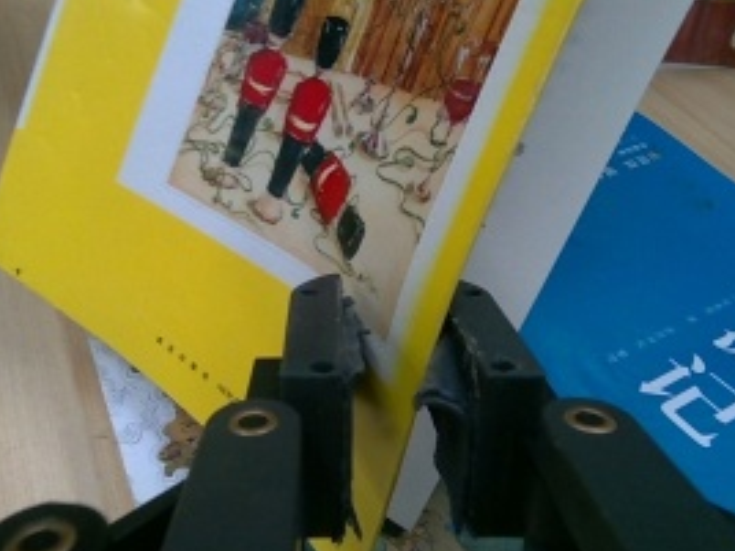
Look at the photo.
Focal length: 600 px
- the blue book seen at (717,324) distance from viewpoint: 18.9 centimetres
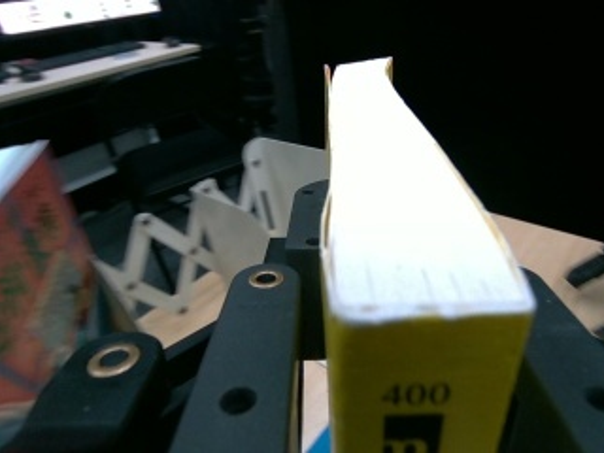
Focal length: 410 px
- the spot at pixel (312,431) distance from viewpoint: 32.4 centimetres
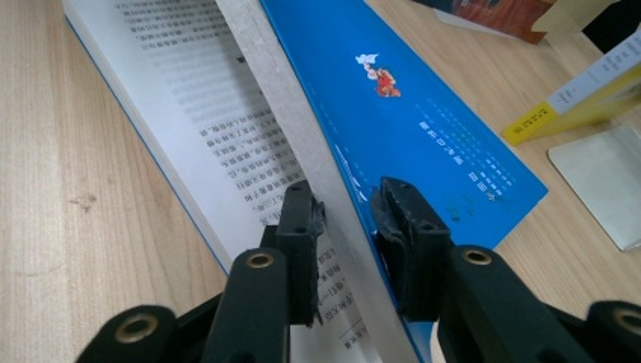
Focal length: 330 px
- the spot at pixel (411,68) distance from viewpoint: 20.4 centimetres
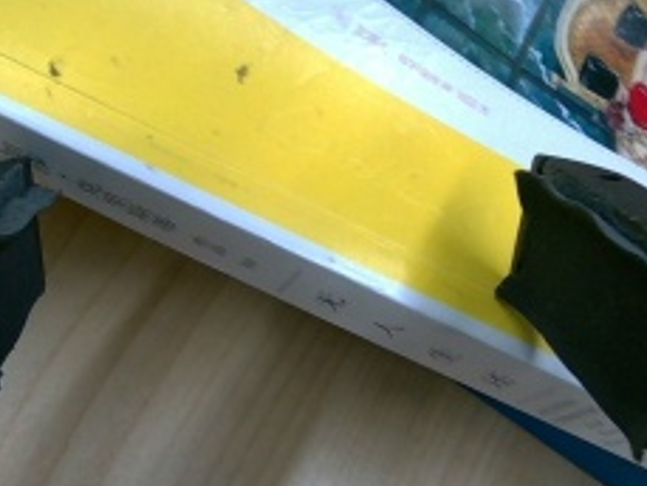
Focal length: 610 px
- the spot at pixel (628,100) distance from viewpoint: 14.2 centimetres
